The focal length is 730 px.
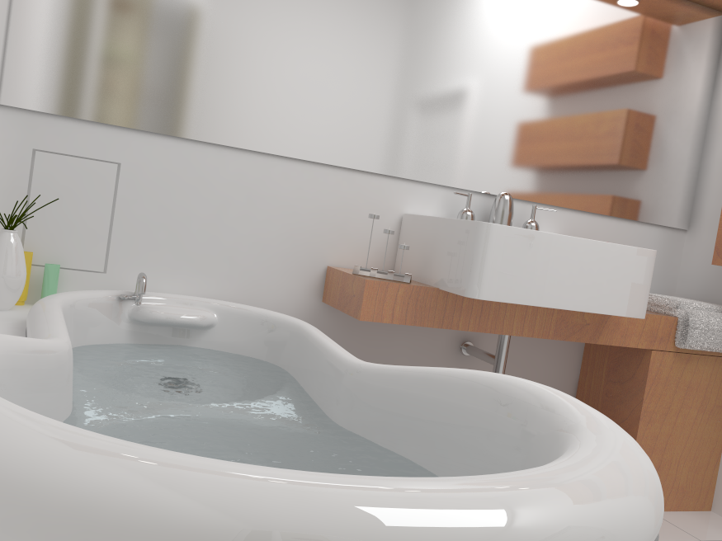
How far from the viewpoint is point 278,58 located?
2312 millimetres

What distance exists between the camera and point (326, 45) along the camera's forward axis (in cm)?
236

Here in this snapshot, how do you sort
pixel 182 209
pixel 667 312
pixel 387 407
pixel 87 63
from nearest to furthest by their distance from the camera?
pixel 387 407, pixel 87 63, pixel 182 209, pixel 667 312

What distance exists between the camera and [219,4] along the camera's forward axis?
2.23 meters

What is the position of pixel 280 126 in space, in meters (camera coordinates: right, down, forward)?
(-0.26, -0.46, 2.34)

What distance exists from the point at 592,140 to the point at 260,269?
1364 millimetres

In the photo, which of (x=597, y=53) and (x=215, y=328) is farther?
(x=597, y=53)

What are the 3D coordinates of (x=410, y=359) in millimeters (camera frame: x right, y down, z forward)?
(177, 317, 2616)

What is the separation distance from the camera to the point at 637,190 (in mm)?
2880

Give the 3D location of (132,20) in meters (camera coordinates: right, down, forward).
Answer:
(-0.67, -0.73, 2.15)

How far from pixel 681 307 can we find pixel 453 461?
1.63 metres

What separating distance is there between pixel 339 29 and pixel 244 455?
156 cm

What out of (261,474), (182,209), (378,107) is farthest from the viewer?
(378,107)

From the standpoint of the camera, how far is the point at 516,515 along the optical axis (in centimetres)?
63

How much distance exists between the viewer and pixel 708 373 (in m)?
2.66

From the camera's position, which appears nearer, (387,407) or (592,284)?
(387,407)

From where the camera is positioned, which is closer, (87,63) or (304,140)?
(87,63)

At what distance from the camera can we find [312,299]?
246 centimetres

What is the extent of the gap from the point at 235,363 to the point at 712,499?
1.90 metres

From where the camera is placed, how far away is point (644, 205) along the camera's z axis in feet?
9.52

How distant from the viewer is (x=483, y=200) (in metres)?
2.65

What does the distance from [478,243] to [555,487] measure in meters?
1.40

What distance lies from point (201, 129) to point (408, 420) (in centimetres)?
125
